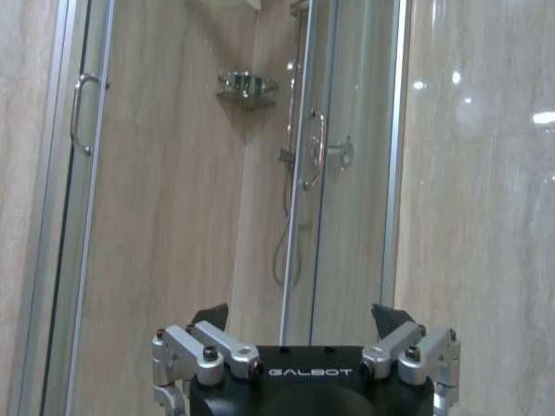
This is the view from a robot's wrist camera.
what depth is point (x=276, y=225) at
About 140.1 cm.

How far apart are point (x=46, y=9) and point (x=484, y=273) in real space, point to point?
About 151.7 cm.

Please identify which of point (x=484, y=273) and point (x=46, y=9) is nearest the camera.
Point (x=484, y=273).

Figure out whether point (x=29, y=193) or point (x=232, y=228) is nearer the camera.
Point (x=29, y=193).

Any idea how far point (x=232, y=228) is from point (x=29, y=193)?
About 82.0 cm.

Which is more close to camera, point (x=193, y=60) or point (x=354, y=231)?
Point (x=354, y=231).

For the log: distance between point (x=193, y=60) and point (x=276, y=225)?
About 70.2 cm.

